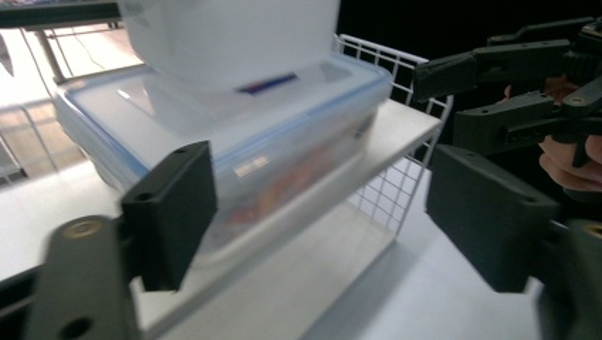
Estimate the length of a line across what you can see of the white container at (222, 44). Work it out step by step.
Actual size ≈ 12.1 cm
Edge pixels: (132, 44), (330, 44)
Size in pixels = 330 - 132 = 198 px
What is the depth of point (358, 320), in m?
0.354
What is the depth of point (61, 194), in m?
0.208
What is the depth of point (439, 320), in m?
0.362
